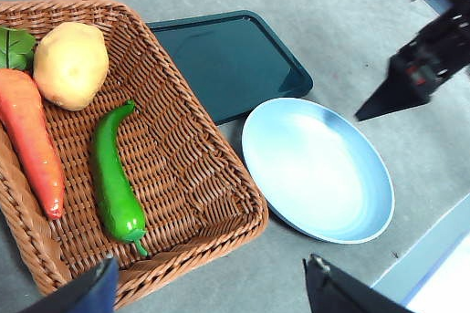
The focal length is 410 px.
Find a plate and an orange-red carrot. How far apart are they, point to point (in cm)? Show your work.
Plate: at (322, 178), depth ≈ 49.3 cm
Orange-red carrot: at (15, 98), depth ≈ 33.5 cm
Gap in the image plane ≈ 29.6 cm
Depth gap = 49.3 - 33.5 = 15.8 cm
Distance = √(gap in the image plane² + depth gap²) = √(29.6² + 15.8²) = 33.6 cm
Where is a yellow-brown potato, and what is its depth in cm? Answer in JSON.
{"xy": [71, 57], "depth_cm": 35.3}
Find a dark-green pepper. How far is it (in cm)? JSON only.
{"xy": [121, 214], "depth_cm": 31.9}
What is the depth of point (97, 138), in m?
0.364
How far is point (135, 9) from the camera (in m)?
0.525
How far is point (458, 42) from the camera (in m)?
0.373
